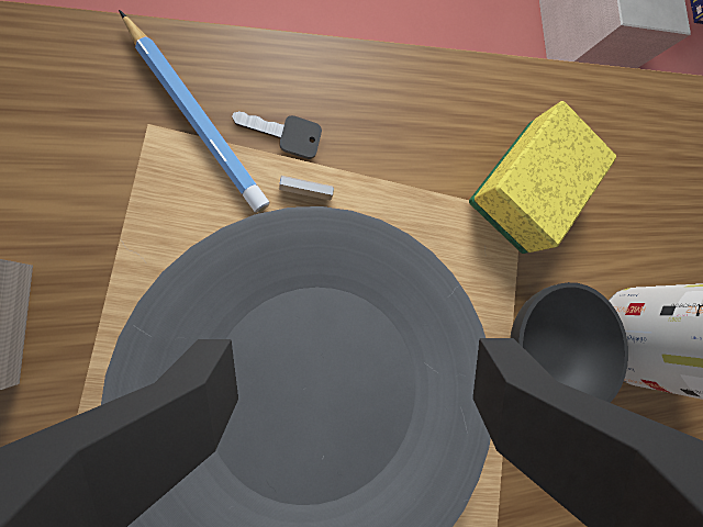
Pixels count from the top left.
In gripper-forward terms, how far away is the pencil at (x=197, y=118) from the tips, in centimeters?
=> 15.2 cm
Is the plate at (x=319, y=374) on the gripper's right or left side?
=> left
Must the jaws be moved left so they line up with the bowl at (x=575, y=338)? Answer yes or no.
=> no
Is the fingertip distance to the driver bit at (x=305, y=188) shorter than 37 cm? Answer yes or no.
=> yes
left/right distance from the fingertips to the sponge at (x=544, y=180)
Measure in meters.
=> right 0.123 m
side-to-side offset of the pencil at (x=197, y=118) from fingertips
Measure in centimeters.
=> left 9.1 cm
